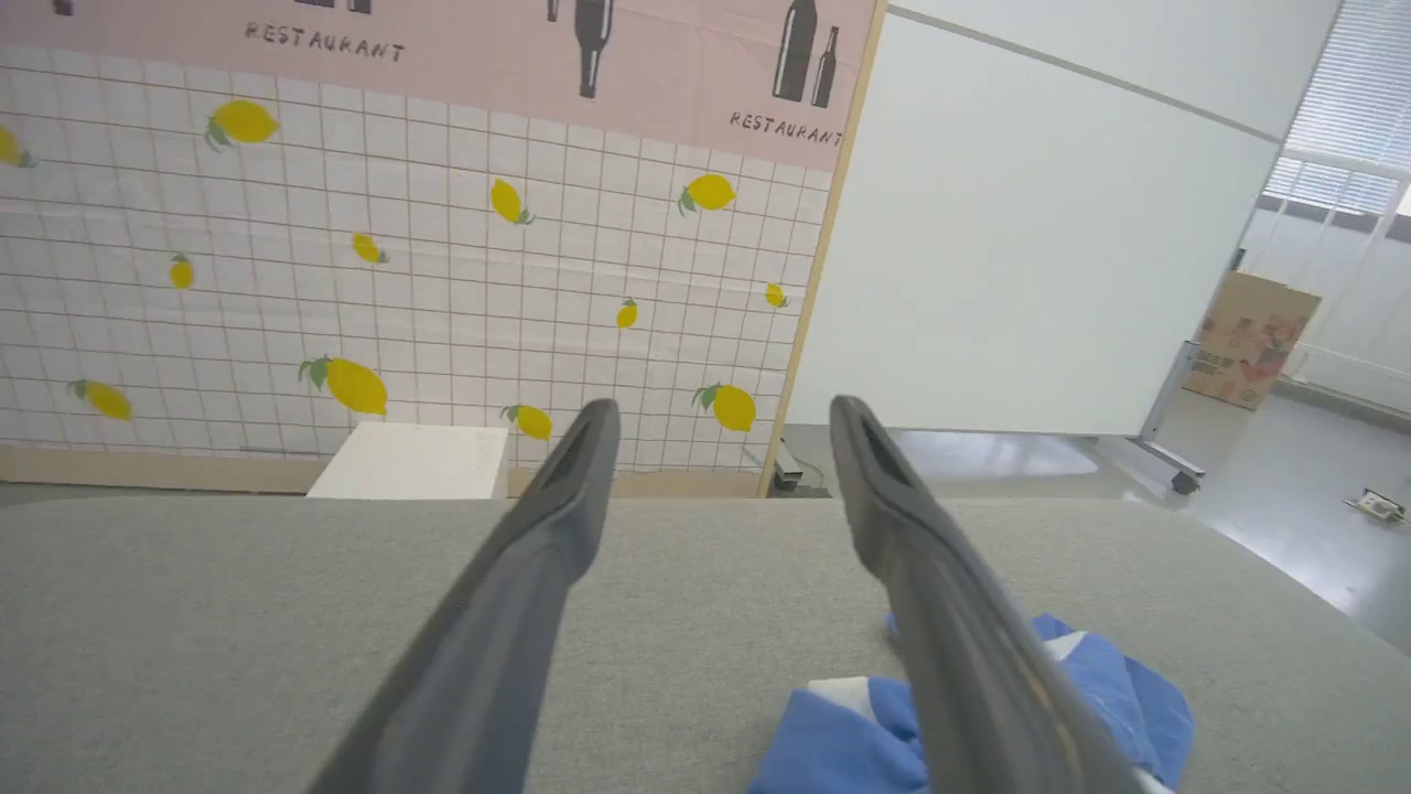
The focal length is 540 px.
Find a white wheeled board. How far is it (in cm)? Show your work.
Position in the image: (1045, 202)
Edges: (997, 431), (1085, 67)
Apparent size = √((1085 - 997)² + (431 - 67)²) = 374 px
Actual size ≈ 80.7 cm
Distance = focal length × actual size / apparent size = 540 × 80.7 / 374 = 116.5 cm
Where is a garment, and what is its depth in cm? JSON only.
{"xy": [844, 748], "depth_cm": 18.7}
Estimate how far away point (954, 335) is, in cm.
119.7
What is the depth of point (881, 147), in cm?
98.6
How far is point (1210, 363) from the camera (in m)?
2.06
